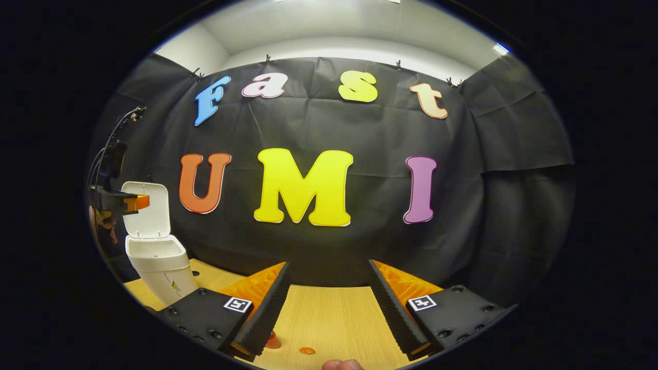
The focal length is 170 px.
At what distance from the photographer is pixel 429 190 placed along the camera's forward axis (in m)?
0.587

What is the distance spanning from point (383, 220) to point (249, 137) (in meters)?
0.646

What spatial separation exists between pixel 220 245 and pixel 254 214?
242 mm

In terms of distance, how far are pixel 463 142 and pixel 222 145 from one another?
1.190 metres

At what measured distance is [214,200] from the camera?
55.4 cm

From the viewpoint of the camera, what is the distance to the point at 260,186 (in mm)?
574

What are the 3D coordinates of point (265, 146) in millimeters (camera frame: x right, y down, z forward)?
(-252, -190, 590)

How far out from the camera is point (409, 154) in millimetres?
610

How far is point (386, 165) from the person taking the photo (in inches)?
23.51

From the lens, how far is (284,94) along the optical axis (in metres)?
0.624

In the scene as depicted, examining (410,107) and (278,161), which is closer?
(278,161)

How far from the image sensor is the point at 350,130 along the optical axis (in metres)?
0.615

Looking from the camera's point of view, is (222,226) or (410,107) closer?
(222,226)

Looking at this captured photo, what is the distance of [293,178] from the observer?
0.578 meters

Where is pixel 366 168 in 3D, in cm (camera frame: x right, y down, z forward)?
(13.3, -8.9, 59.2)

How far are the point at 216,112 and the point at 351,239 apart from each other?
90.1cm

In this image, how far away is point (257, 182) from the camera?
574 millimetres

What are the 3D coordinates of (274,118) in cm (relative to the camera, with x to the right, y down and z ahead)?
(-23.4, -33.6, 60.4)

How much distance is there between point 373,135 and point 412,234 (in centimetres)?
48.2

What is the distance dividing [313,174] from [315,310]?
569mm

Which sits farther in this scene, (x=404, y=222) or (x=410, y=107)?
(x=410, y=107)
